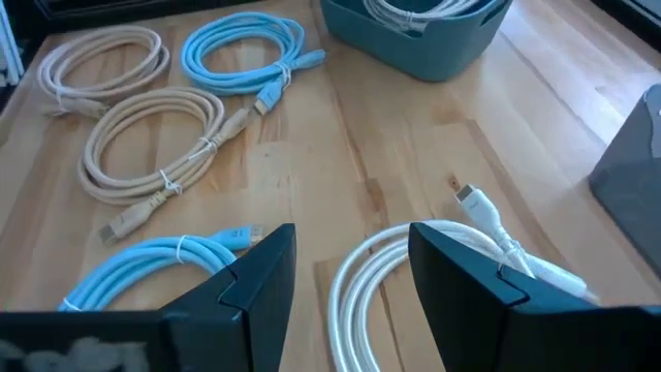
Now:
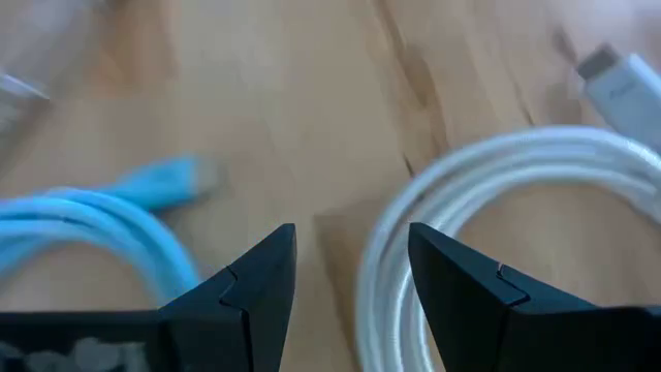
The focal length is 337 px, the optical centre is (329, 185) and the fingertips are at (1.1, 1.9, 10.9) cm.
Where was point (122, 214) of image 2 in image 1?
[216, 249]
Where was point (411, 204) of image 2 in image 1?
[364, 252]
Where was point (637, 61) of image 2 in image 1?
[479, 192]
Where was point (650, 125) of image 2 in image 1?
[487, 223]
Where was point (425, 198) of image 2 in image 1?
[372, 253]
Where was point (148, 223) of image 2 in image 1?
[228, 255]
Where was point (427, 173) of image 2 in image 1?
[374, 236]
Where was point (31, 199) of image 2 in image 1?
[163, 238]
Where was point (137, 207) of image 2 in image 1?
[224, 247]
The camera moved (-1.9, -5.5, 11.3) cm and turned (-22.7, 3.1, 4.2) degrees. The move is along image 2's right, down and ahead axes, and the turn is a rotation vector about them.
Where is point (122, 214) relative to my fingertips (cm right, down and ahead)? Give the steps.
Same point in image 1: (216, 249)
Lens distortion: small
Without the rotation = (216, 249) rotated by (22.7, -3.1, -4.2) degrees = (195, 123)
Disparity in y = 123 - 214 = -91 px
Pixels from centre = 123 - 185 = -62 px
Depth = (focal length * move down - pixels from centre * move ahead) / disparity = (337 * (-5.5) - (-62) * 11.3) / (-91) = (-1853.5 - (-700.6)) / (-91) = -1152.9 / (-91) = 12.7 cm
Right of the camera = (x - centre x) * depth / focal length = (122 - 329) * 12.7 / 337 = -7.8 cm
Down from the camera = (y - centre y) * depth / focal length = (214 - 185) * 12.7 / 337 = 1.1 cm
Offset = (right, down, depth) - fingertips = (-7.8, 1.1, 12.7) - (1.1, 1.9, 10.9) = (-8.9, -0.8, 1.8) cm
Between the fingers? no
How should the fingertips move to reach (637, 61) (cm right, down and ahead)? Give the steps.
Same point in image 1: (479, 192)
Lens distortion: small
Without the rotation = (479, 192) rotated by (22.7, -3.1, -4.2) degrees = (463, 42)
Disparity in x = 463 - 637 = -174 px
Pixels from centre = 463 - 329 = 134 px
Depth = (focal length * move right - pixels from centre * move ahead) / disparity = (337 * (-1.9) - 134 * 11.3) / (-174) = (-640.3 - 1514.2) / (-174) = -2154.5 / (-174) = 12.4 cm
Right of the camera ~ 11.5 cm
Down from the camera ~ -4.6 cm
Offset = (right, down, depth) - fingertips = (11.5, -4.6, 12.4) - (1.1, 1.9, 10.9) = (10.4, -6.5, 1.5) cm
Between the fingers? no
